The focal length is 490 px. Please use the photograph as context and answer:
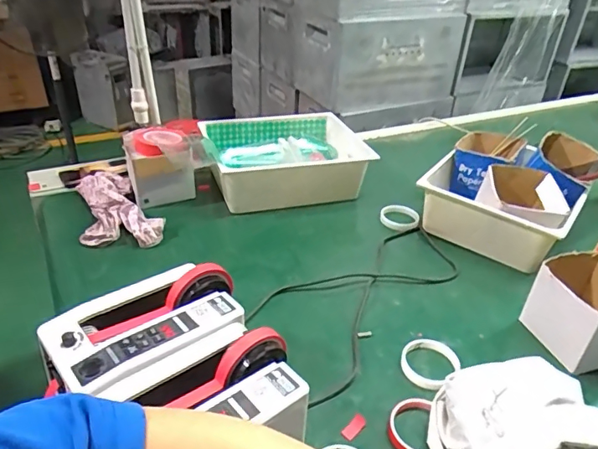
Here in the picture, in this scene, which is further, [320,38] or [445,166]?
[320,38]

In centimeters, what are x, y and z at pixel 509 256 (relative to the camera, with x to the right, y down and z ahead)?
(40.2, 6.2, 93.6)

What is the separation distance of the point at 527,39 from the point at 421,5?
1.812 feet

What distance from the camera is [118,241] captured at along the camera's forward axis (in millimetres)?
943

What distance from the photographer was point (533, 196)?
106.5 centimetres

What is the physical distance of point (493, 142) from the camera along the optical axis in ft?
3.983

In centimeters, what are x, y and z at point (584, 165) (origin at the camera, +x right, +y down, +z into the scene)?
(61.9, -12.8, 106.5)

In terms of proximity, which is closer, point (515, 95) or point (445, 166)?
point (445, 166)

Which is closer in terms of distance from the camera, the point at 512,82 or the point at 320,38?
the point at 320,38

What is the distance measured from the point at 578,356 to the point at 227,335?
51.3cm

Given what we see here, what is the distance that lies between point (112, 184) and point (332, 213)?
0.486 meters

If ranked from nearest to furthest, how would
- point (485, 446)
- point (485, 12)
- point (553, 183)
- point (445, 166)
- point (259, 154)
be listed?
point (485, 446) < point (553, 183) < point (445, 166) < point (259, 154) < point (485, 12)

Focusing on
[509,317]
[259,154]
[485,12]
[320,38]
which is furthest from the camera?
[485,12]

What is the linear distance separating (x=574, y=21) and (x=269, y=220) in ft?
6.354

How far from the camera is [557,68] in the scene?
2252 millimetres

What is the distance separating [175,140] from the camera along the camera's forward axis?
107.4 centimetres

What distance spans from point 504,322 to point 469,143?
494mm

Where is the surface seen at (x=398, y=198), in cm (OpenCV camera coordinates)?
(25.0, -6.6, 123.6)

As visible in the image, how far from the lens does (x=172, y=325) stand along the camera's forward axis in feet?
1.935

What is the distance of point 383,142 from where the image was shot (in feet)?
4.728

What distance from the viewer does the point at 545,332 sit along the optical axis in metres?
0.782

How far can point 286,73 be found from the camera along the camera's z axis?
2.008m

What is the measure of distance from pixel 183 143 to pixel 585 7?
2.092 m
